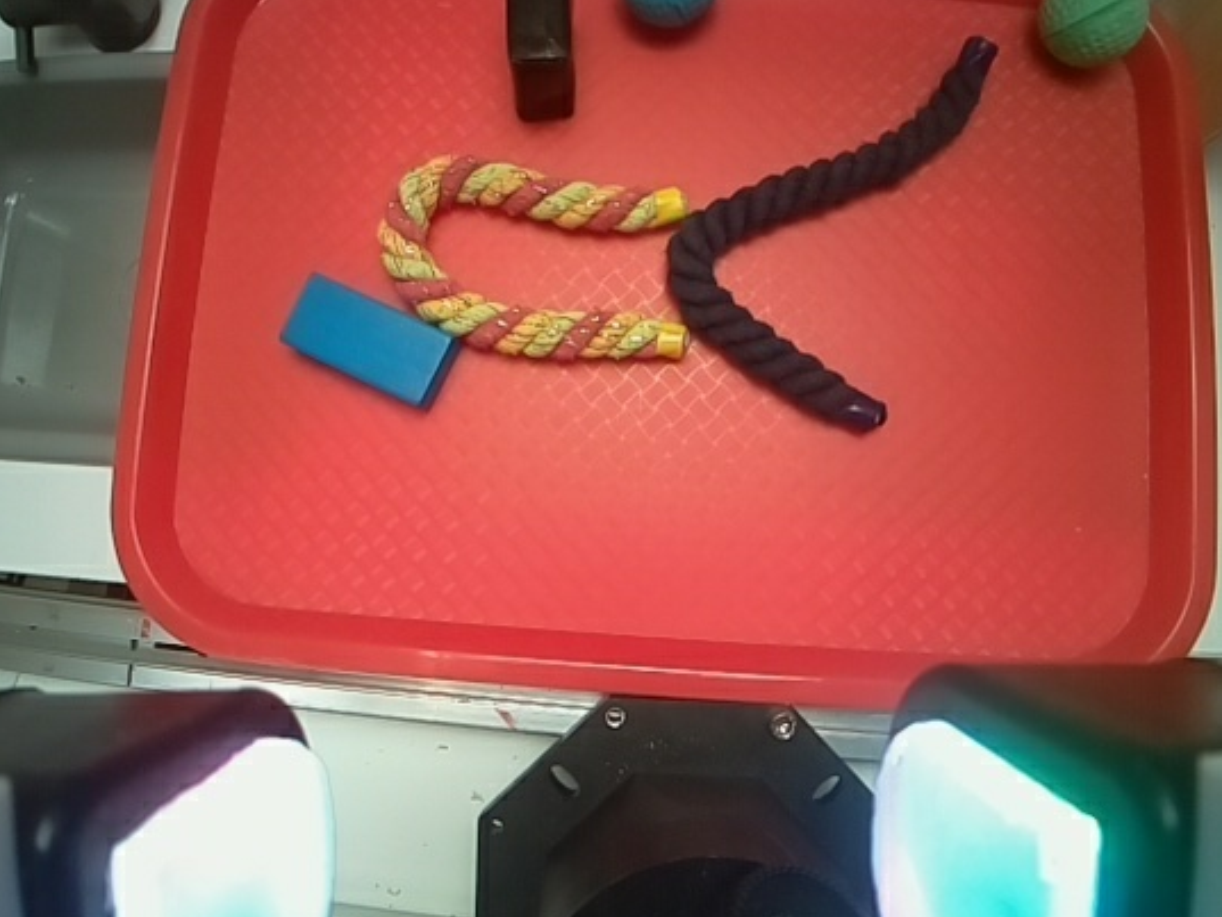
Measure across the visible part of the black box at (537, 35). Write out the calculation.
Real size ≈ 2.3 cm
Opposite edges: (508, 36), (572, 35)
Size in pixels = sqrt((572 - 508)^2 + (36 - 35)^2) = 64 px
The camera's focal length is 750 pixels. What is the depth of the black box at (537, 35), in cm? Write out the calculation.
Depth = focal length * real size / size in pixels = 750 * 2.3 / 64 = 27.0 cm
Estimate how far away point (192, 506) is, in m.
0.289
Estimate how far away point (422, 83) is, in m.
0.303
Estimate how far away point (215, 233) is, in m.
0.300
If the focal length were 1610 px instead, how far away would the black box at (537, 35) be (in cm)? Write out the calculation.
Depth = focal length * real size / size in pixels = 1610 * 2.3 / 64 = 57.9 cm
